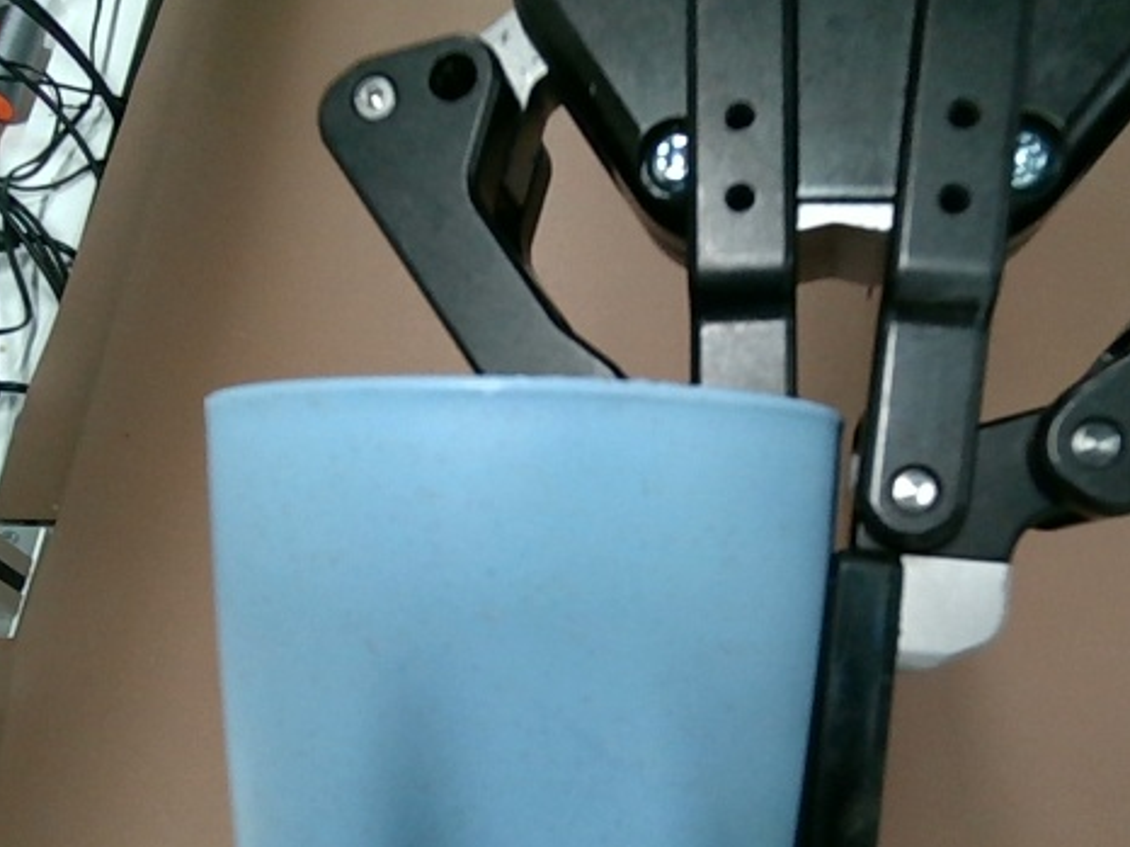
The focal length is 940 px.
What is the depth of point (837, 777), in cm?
11.4
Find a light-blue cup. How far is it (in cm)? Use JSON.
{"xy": [524, 603], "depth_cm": 8.1}
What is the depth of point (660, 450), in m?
0.081
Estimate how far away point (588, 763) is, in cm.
8.6
